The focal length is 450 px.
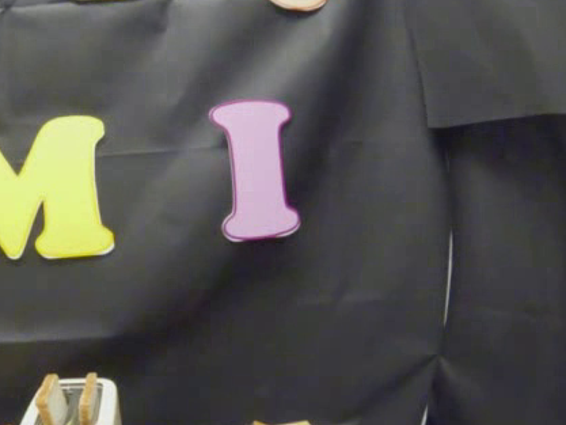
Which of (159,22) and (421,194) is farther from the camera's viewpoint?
(421,194)

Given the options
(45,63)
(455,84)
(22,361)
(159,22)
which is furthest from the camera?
(455,84)

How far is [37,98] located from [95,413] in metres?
0.680

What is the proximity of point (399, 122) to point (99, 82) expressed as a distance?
684 millimetres

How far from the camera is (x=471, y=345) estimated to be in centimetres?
92.5

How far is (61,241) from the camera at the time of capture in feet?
2.435

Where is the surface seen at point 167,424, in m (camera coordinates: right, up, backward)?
(-0.212, -0.498, -0.785)

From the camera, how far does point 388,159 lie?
996mm

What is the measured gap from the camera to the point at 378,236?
38.43 inches

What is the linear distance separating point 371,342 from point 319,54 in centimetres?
73.6

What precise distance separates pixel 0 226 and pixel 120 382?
42.7 centimetres

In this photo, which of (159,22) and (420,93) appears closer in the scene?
(159,22)

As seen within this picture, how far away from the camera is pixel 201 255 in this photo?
82.5cm

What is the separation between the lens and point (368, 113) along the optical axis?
3.262 feet

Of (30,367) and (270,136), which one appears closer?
(30,367)

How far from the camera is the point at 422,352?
3.311 ft

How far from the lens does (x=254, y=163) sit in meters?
0.881

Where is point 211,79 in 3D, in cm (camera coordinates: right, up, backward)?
(-13.2, 32.0, -88.1)

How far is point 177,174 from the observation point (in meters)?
0.829

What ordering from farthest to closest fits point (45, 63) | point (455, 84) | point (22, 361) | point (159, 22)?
1. point (455, 84)
2. point (159, 22)
3. point (45, 63)
4. point (22, 361)

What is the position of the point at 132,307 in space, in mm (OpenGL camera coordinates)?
(-281, -205, -772)

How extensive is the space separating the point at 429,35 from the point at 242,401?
1.089 m

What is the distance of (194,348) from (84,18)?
0.827 m
